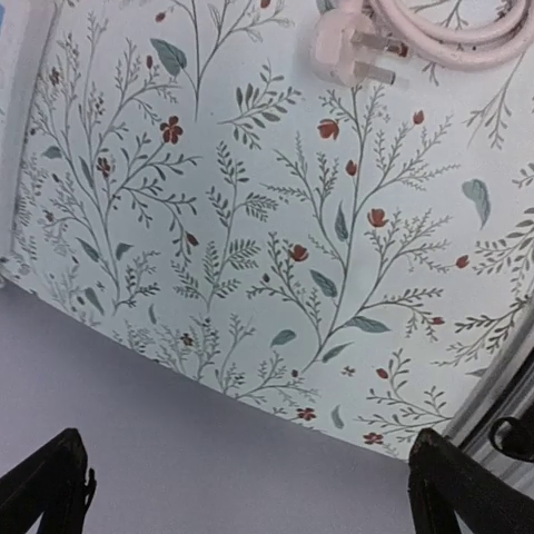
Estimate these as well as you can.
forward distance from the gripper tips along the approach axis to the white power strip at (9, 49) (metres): 0.213
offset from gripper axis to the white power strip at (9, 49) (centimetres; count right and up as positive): (-18.8, 14.3)
